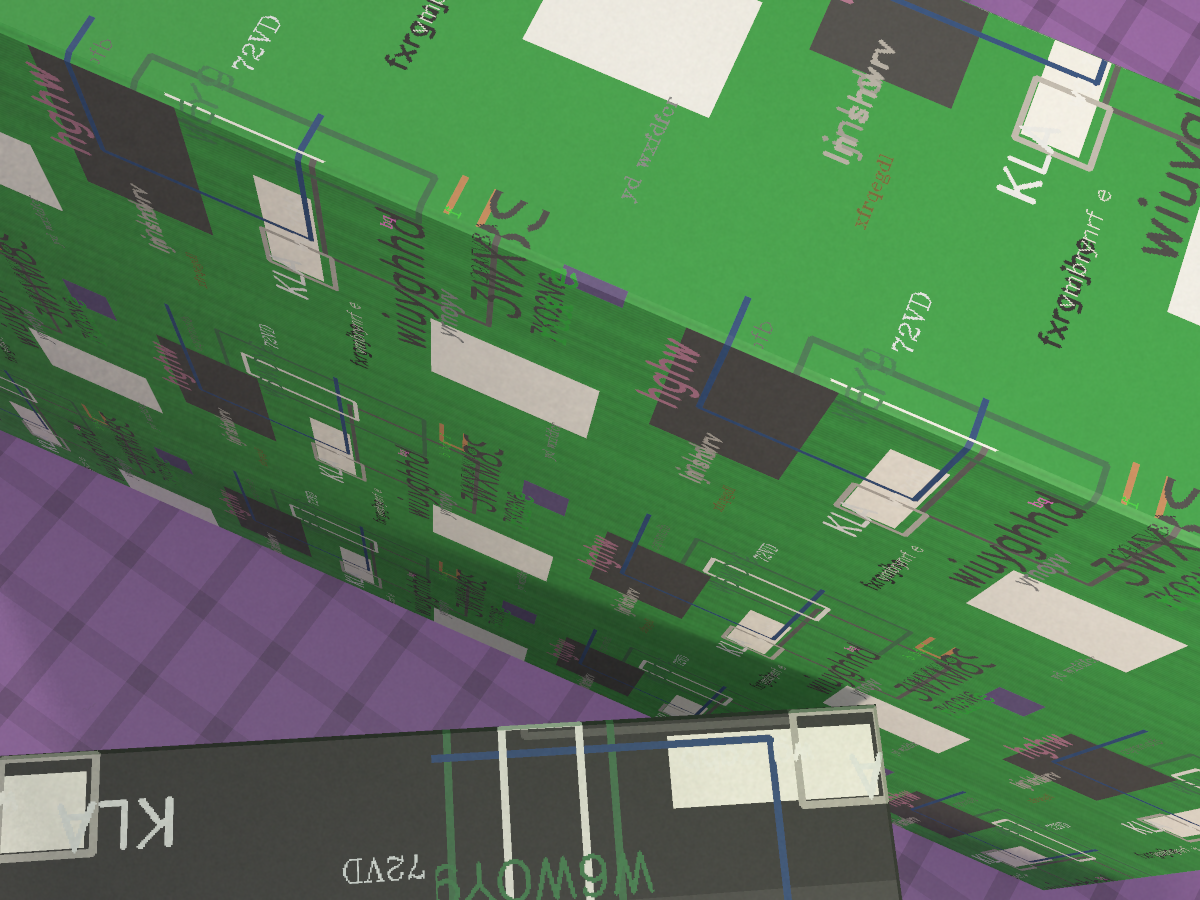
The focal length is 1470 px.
Query: How far from the point at (1028,135) is the point at (586,177) in centimetres?
Result: 5.1 centimeters
Query: Give me the depth of the point at (1102,433). Use centimetres.
Result: 15.6 centimeters
Query: If I'm looking through this camera, how far away is the point at (516,603) in centimetres?
Result: 29.2 centimeters
Query: With the point at (1028,135) as zero, what's the depth of the point at (710,693) in centimetres?
Result: 12.7 centimeters
Query: What's the camera's distance to the point at (978,302) in centimetres?
Result: 15.9 centimeters
Query: Please give distance of the point at (1102,433) from the point at (710,693). Use centimetres.
Result: 15.1 centimeters
